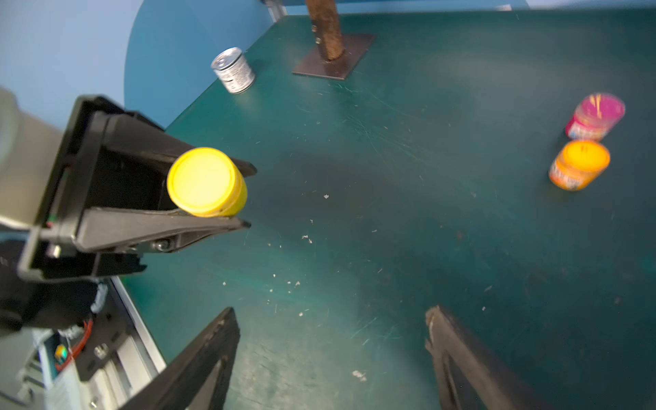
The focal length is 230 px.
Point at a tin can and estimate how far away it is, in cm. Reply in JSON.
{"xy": [231, 67], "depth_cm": 51.1}
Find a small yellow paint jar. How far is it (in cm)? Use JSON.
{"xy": [206, 185], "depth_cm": 11.0}
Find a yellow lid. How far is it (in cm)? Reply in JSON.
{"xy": [586, 155], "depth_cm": 22.7}
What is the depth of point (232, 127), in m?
0.49
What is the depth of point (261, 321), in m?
0.27
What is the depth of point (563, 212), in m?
0.24
